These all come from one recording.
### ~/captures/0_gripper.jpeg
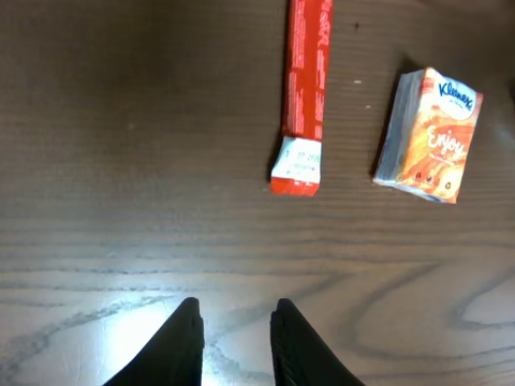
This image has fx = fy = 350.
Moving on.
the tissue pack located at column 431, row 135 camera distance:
21.5 cm
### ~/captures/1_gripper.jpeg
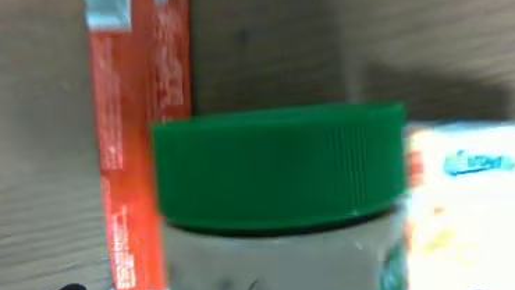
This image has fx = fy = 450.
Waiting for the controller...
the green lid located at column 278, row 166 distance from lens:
9.1 cm
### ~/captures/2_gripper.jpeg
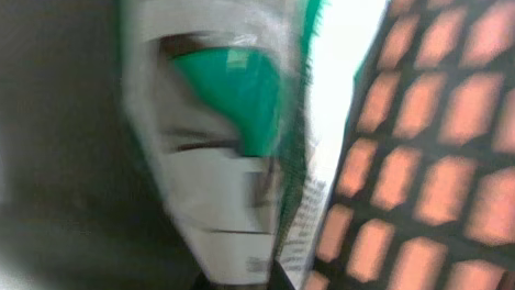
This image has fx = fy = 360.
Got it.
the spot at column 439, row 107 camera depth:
14.7 cm
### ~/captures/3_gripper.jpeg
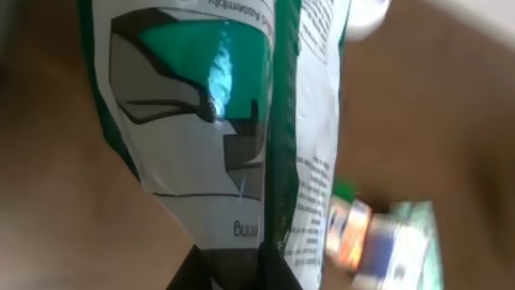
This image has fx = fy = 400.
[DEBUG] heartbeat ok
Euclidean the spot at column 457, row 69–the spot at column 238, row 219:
75.9 cm
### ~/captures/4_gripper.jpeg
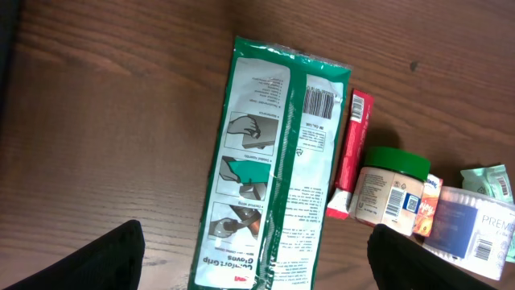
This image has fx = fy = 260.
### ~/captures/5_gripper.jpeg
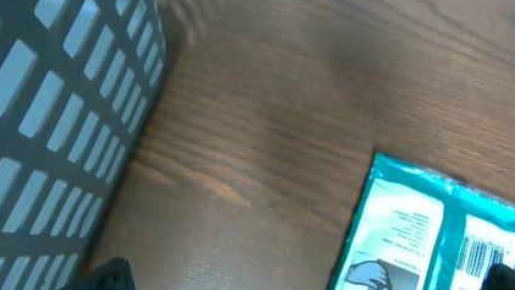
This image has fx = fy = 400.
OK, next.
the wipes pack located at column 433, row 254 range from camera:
28.5 cm
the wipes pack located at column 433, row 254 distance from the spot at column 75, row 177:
24.4 cm
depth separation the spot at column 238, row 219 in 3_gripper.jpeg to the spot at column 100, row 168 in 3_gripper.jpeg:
33.7 cm
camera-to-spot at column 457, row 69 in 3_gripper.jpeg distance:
72.7 cm
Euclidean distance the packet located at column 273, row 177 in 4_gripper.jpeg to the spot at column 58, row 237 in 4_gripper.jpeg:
21.5 cm
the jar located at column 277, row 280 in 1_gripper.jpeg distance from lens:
9.2 cm
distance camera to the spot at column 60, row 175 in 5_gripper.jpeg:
19.8 cm
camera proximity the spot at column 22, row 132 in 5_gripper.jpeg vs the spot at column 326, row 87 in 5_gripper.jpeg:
the spot at column 22, row 132 in 5_gripper.jpeg
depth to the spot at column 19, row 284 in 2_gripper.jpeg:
12.3 cm
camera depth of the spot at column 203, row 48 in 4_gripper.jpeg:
28.2 cm
